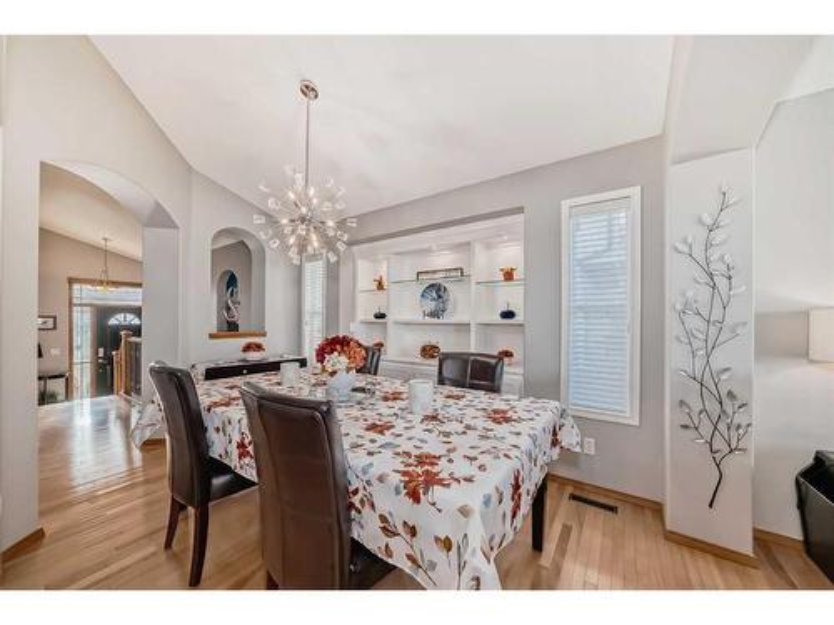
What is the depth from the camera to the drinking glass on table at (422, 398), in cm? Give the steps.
Opposite edges: (421, 379), (421, 416)
Real size parallel to the image plane ~ 17.6 cm
Size in pixels = 416 - 379 = 37 px
Focal length ~ 340 px
Depth = focal length * real size / size in pixels = 340 * 17.6 / 37 = 161.7 cm
